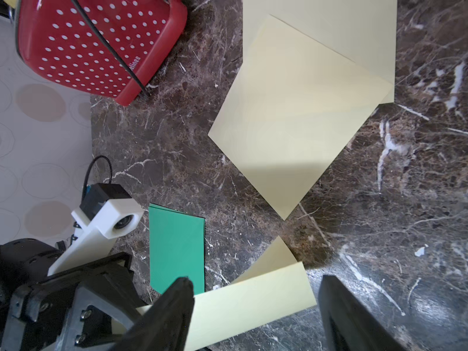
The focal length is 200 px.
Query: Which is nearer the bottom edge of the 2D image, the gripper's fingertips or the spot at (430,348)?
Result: The spot at (430,348) is nearer the bottom of the 2D image than the gripper's fingertips.
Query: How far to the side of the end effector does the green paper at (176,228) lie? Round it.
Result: Around 17 cm to the left.
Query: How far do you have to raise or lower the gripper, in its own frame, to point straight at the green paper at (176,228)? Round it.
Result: It's 19 cm down.
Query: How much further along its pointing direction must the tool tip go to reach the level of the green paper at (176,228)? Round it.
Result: About 26 cm.
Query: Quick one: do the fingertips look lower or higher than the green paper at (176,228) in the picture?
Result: The fingertips are lower in the picture.
